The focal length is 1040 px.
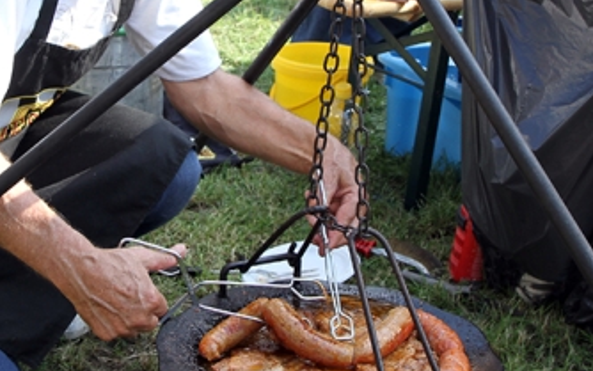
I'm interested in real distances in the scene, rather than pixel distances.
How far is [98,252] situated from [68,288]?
0.10 meters

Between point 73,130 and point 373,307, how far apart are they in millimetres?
1015

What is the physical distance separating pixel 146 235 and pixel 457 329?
41.5 inches

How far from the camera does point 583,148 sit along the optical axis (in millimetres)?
2861

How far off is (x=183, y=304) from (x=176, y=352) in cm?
58

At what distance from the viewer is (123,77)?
1.82 m

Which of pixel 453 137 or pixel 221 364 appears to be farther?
pixel 453 137

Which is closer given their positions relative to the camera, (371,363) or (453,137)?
(371,363)

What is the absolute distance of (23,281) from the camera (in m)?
2.50

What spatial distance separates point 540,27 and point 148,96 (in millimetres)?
1557

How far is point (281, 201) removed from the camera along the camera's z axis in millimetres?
3899

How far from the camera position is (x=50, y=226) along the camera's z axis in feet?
6.96

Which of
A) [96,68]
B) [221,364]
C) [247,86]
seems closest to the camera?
[221,364]

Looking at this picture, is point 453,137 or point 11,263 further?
point 453,137

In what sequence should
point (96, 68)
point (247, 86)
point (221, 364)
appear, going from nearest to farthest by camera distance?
point (221, 364) < point (247, 86) < point (96, 68)

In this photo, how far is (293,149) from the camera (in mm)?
2706

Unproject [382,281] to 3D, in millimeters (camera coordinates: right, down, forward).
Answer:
(268, 303, 3372)

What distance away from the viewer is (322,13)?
14.7ft

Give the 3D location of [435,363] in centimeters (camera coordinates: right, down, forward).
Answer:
(27, 35, 210)

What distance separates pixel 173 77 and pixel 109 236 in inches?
18.6

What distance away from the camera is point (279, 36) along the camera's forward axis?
8.19 feet

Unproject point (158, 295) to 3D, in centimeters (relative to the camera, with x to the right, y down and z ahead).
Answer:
(-29, 23, 216)

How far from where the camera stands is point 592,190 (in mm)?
2918
